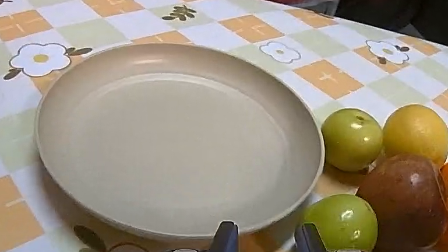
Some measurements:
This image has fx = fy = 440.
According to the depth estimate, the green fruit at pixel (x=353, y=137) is 0.306 metres from the camera.
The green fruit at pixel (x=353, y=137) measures 0.044 metres across.
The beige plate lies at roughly 0.300 metres from the camera.
